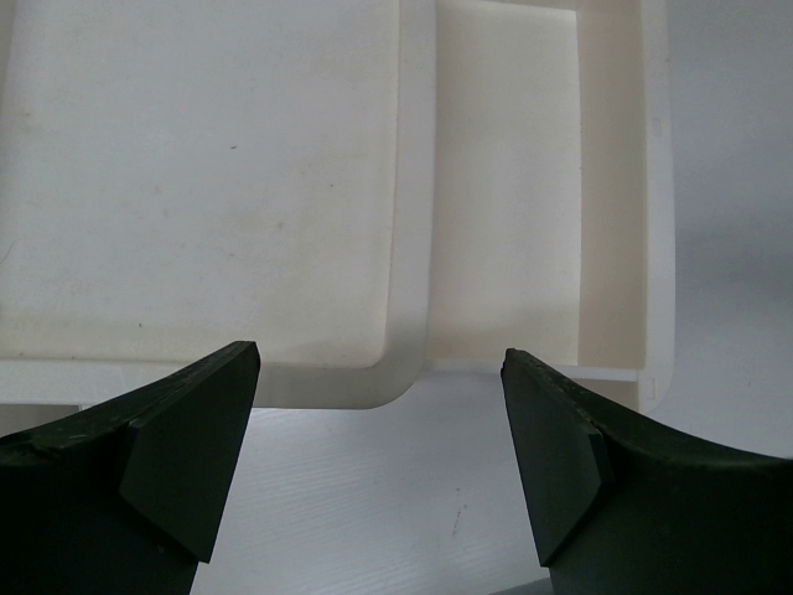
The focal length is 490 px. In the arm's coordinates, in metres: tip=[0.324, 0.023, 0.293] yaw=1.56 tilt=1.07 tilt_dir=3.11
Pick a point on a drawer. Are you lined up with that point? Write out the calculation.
Drawer: at (508, 186)
Where the gripper would land if lowered straight down: (378, 363)
Gap right in the image ~ 0.074 m
Gap up in the image ~ 0.109 m
Image right, in the arm's axes = (cos(yaw), sin(yaw)) = (cos(1.56), sin(1.56)) = (0.011, 1.000)
Image up, in the arm's axes = (-sin(yaw), cos(yaw)) = (-1.000, 0.011)
Move = gap right * image right + gap up * image up = 0.074 * (0.011, 1.000) + 0.109 * (-1.000, 0.011) = (-0.108, 0.075) m
Target = tip + move = (0.324, 0.023) + (-0.108, 0.075) = (0.216, 0.098) m
Distance to move = sqrt((-0.108)**2 + 0.075**2) = 0.131 m
Lined up (within 0.02 m)? 0.131 >= 0.02, so no
